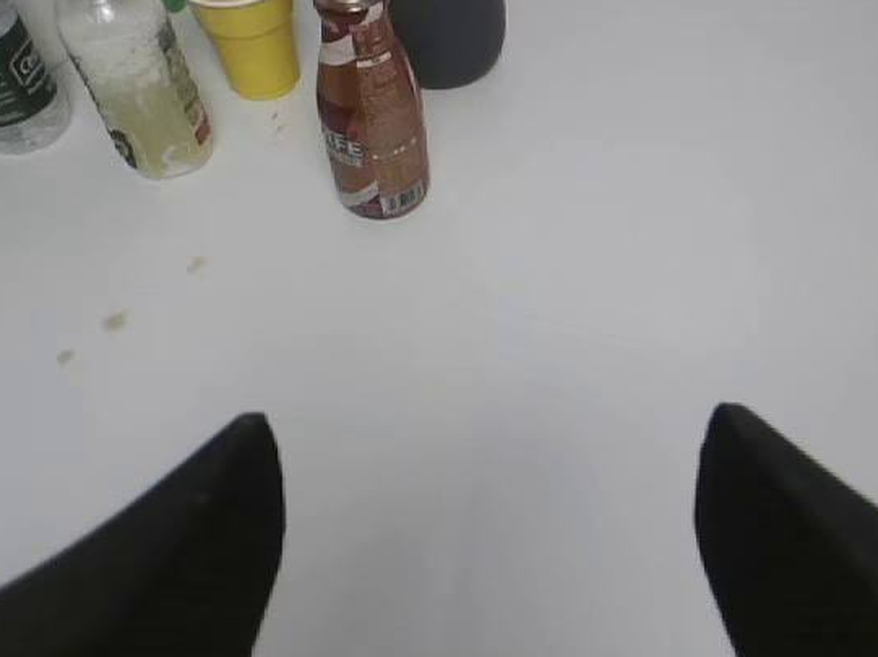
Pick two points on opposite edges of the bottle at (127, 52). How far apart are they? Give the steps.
Actual size ≈ 5.2 cm
Opposite edges: (79, 72), (174, 34)
Apparent size = √((174 − 79)² + (72 − 34)²) = 102 px
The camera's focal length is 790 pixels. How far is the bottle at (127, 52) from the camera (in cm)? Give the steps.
Distance from the camera = focal length × actual size / apparent size = 790 × 5.2 / 102 = 40.3 cm
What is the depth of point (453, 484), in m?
0.363
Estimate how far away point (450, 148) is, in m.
0.499
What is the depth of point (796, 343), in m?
0.406
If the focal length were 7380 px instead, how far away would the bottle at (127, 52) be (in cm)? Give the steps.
Distance from the camera = focal length × actual size / apparent size = 7380 × 5.2 / 102 = 376.2 cm
